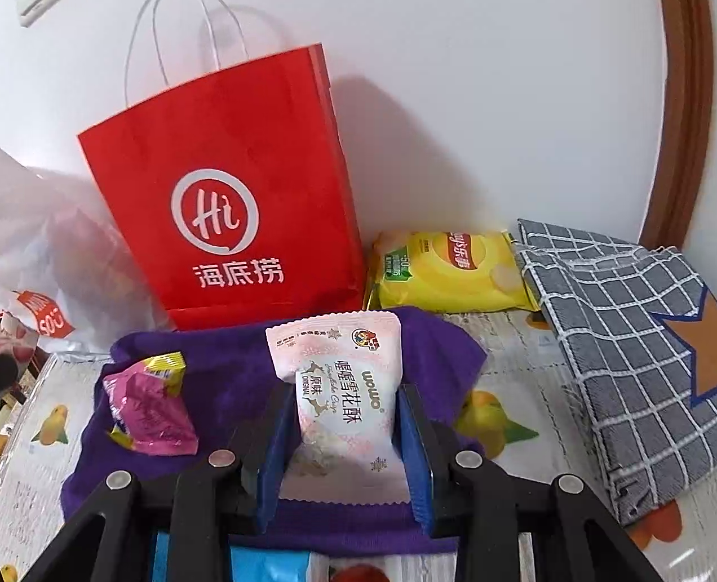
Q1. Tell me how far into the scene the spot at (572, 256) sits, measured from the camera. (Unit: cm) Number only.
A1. 36.7

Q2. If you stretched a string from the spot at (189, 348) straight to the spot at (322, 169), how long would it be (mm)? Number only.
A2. 238

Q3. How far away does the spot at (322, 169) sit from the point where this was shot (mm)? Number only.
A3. 248

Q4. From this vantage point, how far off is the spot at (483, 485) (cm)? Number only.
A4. 6.3

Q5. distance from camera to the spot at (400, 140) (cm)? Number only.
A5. 35.6

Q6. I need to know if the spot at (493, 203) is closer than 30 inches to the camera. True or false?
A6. True.

